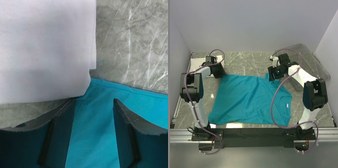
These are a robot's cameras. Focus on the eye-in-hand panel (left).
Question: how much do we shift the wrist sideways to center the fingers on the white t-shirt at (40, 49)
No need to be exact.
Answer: Best guess: 0.04 m left.

